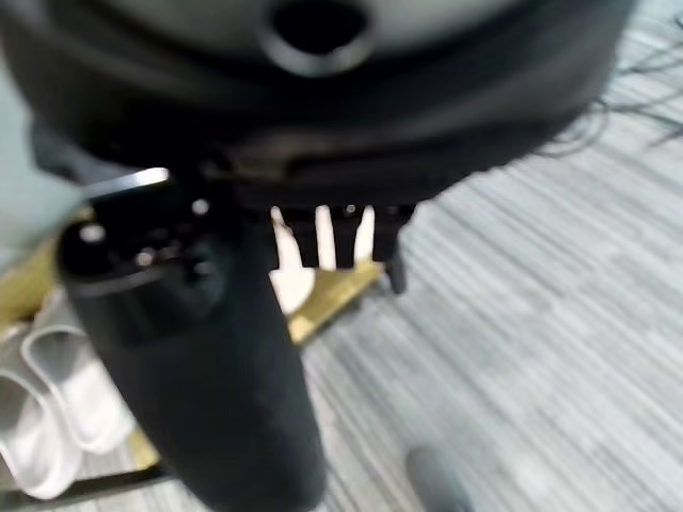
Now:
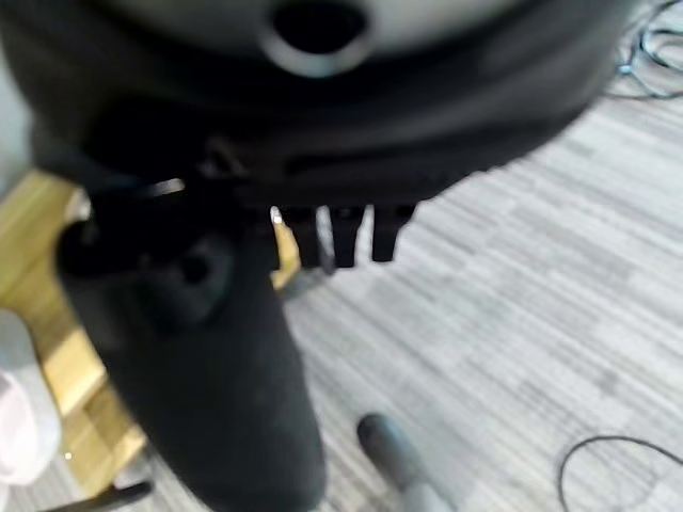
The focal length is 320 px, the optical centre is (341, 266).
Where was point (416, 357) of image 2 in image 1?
[481, 396]
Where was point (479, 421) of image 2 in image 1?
[543, 479]
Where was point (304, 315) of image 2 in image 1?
[366, 331]
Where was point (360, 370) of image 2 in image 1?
[417, 397]
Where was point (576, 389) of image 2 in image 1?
[658, 466]
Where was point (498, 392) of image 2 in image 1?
[569, 452]
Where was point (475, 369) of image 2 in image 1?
[546, 422]
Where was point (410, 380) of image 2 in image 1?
[471, 418]
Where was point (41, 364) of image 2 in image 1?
hidden
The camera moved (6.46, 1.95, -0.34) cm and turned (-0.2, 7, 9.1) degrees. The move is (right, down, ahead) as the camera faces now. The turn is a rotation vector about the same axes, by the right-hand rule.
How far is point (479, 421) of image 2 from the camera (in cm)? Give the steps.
Same point in image 1: (543, 479)
Lens distortion: small
Without the rotation = (543, 479) rotated by (0.2, -7, -9.1) degrees = (520, 433)
Shift in x = 520 - 479 = 41 px
Pixels from centre = 520 - 341 = 179 px
Depth = (focal length * move right - pixels from centre * move ahead) / shift = (320 * 6.46 - 179 * (-0.34)) / 41 = (2067.2 - (-60.86)) / 41 = 2128.06 / 41 = 51.9 cm
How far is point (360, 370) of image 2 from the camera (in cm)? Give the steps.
Same point in image 1: (417, 397)
Lens distortion: small
Without the rotation = (417, 397) rotated by (0.2, -7, -9.1) degrees = (396, 382)
Shift in x = 396 - 360 = 36 px
Pixels from centre = 396 - 341 = 55 px
Depth = (focal length * move right - pixels from centre * move ahead) / shift = (320 * 6.46 - 55 * (-0.34)) / 36 = (2067.2 - (-18.7)) / 36 = 2085.9 / 36 = 57.9 cm
